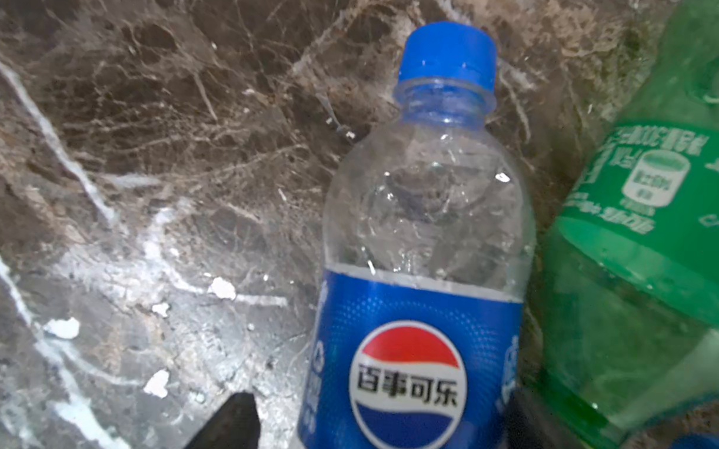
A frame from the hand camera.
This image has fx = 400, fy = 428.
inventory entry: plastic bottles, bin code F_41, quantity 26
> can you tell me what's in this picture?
two plastic drink bottles, one clear with a blue label and one green, are lying on a brown marbled surface with white veins.
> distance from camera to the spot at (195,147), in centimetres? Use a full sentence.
From the lens, the spot at (195,147) is about 14.6 centimetres away.
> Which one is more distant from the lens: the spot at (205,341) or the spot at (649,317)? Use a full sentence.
Between the spot at (205,341) and the spot at (649,317), the more distant from the lens is the spot at (205,341).
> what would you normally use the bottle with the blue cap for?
it's normally used for holding a drink.
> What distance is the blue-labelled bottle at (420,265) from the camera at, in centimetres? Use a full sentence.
Measured from the camera, the blue-labelled bottle at (420,265) is 9.5 centimetres away.
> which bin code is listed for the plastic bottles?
the bin code listed is F_41.
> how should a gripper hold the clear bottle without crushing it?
grip it gently around the body, since the thin plastic can dent if squeezed hard.
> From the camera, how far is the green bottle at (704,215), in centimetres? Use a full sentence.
Along the camera's viewing axis, the green bottle at (704,215) is 8.5 centimetres out.
